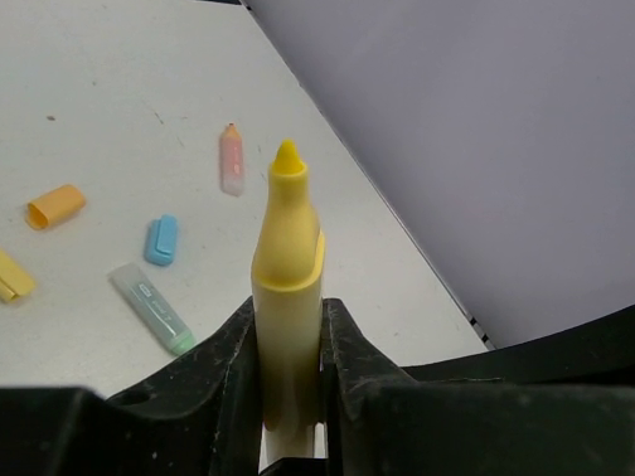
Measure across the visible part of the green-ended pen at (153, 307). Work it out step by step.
Physical size ≈ 2.5 cm
Edge pixels: (140, 319), (164, 299)
Apparent size = √((164 − 140)² + (319 − 299)²) = 31 px
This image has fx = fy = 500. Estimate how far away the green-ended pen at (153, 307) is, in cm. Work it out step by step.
Distance = focal length × physical size ÷ apparent size = 500 × 2.5 ÷ 31 = 40.3 cm
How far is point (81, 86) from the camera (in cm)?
48.7
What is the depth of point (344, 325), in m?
0.12
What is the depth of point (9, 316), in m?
0.35
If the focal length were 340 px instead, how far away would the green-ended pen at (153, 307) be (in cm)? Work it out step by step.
Distance = focal length × physical size ÷ apparent size = 340 × 2.5 ÷ 31 = 27.4 cm
